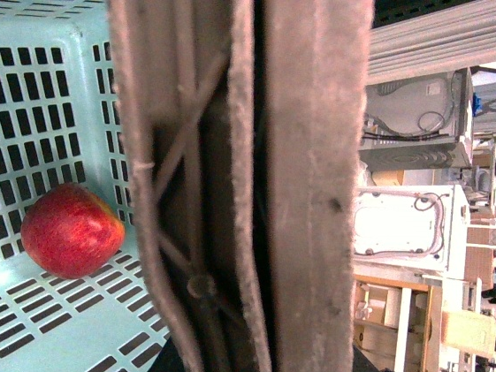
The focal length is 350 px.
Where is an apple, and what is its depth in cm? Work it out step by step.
Pixel: (72, 233)
Edge pixels: (38, 200), (102, 264)
Apparent size = √((102 - 38)² + (264 - 200)²) = 91 px
Actual size ≈ 6.8 cm
Depth = focal length × actual size / apparent size = 350 × 6.8 / 91 = 26.2 cm
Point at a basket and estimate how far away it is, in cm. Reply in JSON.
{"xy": [33, 346], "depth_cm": 24.5}
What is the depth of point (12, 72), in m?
0.265
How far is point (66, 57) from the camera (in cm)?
28.8
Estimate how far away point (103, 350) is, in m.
0.242
